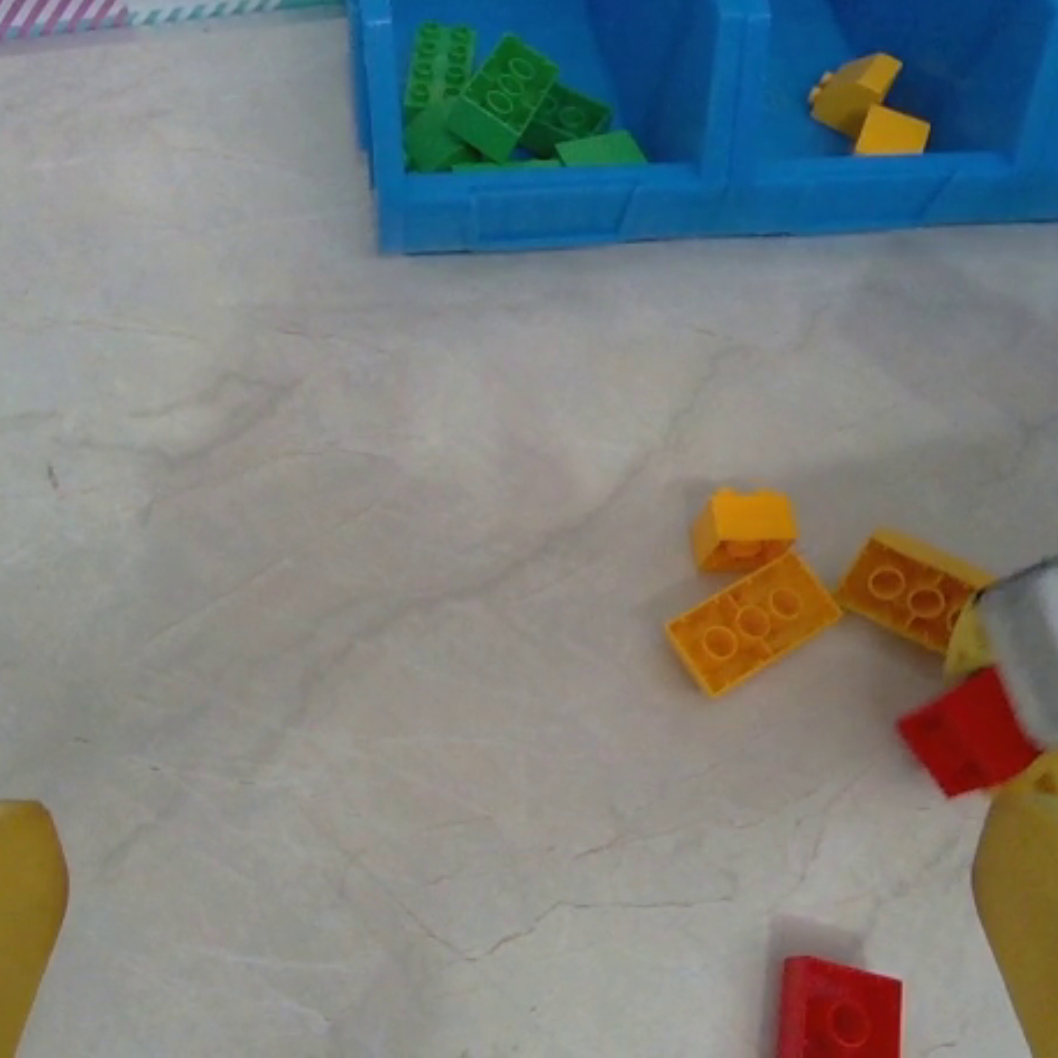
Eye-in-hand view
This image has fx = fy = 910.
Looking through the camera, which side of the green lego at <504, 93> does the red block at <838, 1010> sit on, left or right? right
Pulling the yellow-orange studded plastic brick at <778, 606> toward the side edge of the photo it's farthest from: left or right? left
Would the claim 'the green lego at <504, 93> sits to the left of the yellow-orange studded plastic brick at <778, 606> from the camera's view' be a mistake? no
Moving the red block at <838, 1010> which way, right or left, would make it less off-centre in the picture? left
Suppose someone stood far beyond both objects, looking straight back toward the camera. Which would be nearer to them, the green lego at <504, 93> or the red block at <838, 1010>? the green lego
